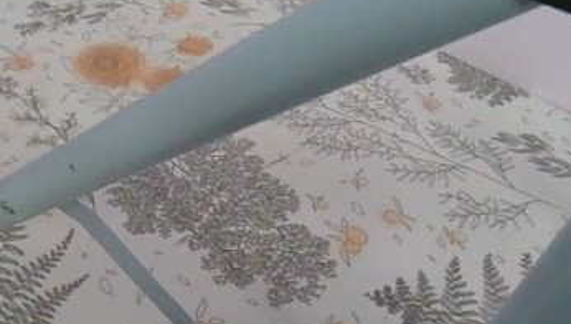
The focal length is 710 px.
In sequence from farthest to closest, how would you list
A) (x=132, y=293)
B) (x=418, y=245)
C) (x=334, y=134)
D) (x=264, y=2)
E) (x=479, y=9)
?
(x=264, y=2) > (x=334, y=134) > (x=418, y=245) > (x=132, y=293) > (x=479, y=9)

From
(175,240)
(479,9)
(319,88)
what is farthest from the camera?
(175,240)

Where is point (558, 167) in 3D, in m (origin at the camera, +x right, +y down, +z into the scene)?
(0.147, 0.005, 0.417)

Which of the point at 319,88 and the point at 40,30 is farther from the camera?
the point at 40,30

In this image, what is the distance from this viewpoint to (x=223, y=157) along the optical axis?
38.1 centimetres

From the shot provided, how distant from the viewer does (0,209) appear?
18.3 cm

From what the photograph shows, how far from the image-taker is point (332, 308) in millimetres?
326

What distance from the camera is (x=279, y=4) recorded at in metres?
0.488

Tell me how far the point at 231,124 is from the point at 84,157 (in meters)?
0.044

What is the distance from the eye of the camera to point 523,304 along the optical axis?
11.4 centimetres

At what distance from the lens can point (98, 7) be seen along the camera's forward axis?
455 mm

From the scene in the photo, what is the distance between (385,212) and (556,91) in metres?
0.150

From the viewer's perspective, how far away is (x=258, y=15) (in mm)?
474

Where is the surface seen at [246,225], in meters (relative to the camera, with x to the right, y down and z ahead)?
(-0.020, 0.032, 0.351)

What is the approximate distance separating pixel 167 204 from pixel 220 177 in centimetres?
3.3

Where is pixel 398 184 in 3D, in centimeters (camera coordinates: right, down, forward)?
(5.8, 1.3, 38.9)

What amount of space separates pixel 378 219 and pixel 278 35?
27.0 centimetres

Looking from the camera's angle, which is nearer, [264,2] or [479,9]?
[479,9]

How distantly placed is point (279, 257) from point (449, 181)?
0.110m

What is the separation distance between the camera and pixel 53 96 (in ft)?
1.287

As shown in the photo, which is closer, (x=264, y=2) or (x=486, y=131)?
(x=486, y=131)

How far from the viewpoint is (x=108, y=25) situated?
0.444 meters

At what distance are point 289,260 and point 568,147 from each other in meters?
0.187
